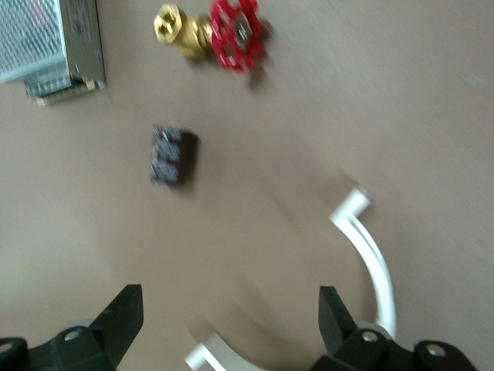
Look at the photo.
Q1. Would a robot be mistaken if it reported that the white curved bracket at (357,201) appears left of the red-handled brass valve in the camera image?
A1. Yes.

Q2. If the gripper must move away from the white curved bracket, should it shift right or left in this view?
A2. Left.

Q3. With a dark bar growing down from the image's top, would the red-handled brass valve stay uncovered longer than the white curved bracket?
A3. No.

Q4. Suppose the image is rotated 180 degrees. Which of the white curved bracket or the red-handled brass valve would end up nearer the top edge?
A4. The white curved bracket.

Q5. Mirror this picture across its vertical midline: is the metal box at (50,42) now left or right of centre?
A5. Right.

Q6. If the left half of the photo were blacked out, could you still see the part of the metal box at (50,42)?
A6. No.

